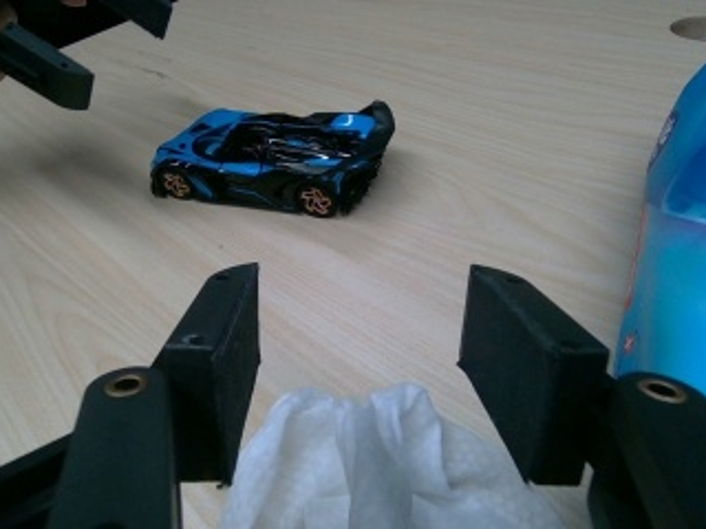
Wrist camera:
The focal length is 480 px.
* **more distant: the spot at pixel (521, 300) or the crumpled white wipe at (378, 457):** crumpled white wipe at (378, 457)
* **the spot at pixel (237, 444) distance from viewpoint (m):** 0.079
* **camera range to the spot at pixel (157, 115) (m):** 0.365
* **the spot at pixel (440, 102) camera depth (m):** 0.332
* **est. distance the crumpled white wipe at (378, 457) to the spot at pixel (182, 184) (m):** 0.200
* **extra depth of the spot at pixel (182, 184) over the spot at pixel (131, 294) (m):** 0.045
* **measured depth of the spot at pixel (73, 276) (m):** 0.240
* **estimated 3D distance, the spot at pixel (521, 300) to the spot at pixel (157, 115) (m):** 0.356
